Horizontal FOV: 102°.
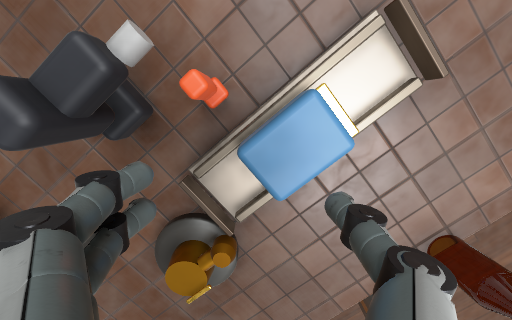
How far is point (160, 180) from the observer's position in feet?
0.937

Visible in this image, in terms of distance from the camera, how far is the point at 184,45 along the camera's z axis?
9.59 inches

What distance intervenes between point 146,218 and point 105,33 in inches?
9.64

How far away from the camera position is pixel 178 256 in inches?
10.28

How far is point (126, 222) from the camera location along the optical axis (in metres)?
0.103

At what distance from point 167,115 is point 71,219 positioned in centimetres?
22.0

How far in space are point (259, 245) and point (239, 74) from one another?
238 mm

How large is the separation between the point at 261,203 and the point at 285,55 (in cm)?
17.8

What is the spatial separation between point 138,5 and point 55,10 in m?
0.094

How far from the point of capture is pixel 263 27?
0.783 ft

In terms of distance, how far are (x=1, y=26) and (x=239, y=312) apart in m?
0.492

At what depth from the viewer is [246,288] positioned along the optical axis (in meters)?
0.330

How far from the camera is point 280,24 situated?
0.780ft

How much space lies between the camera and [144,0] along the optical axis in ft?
0.763

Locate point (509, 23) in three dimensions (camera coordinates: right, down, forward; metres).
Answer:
(0.285, -0.154, 0.236)

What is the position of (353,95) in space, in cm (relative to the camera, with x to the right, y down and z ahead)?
(11.3, -7.4, 24.2)

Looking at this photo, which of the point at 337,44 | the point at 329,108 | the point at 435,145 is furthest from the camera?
the point at 435,145

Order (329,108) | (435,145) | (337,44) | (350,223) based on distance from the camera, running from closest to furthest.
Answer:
(350,223) → (329,108) → (337,44) → (435,145)

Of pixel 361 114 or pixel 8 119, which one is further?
pixel 361 114

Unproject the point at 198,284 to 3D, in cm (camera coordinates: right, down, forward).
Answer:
(-7.1, 15.4, 26.0)

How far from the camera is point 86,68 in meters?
0.137

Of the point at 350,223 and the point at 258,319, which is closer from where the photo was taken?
the point at 350,223

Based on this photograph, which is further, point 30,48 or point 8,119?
point 30,48
